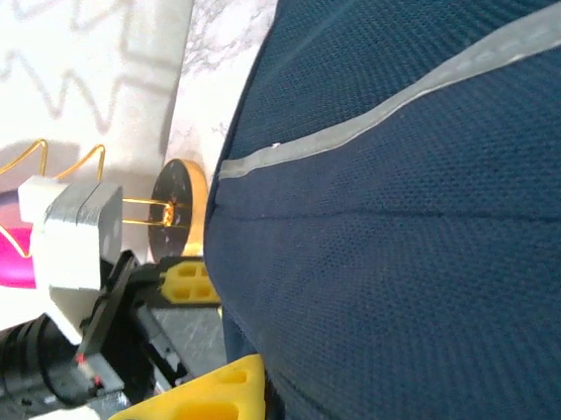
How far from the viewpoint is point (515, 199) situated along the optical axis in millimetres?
68

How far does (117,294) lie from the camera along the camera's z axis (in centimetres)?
21.0

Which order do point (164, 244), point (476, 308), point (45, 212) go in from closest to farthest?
point (476, 308) < point (45, 212) < point (164, 244)

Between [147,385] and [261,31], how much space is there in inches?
14.98

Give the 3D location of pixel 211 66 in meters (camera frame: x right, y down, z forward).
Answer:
(-0.092, -0.192, 0.536)

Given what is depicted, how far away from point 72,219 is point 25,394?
0.370 ft

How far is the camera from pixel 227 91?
0.492 meters

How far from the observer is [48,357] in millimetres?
207

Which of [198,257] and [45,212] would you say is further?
[198,257]

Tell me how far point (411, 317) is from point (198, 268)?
0.586 feet

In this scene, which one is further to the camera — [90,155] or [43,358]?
[90,155]

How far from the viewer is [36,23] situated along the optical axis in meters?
0.557

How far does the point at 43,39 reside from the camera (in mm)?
566

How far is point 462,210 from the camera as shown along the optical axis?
0.074m

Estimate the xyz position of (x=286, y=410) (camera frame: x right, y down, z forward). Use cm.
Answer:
(0.1, 3.4, 6.6)

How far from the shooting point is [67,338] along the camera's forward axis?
20.8 cm

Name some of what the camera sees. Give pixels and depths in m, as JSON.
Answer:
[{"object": "navy fabric", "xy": [425, 284], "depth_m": 0.071}]

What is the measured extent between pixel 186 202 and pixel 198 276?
0.956 ft
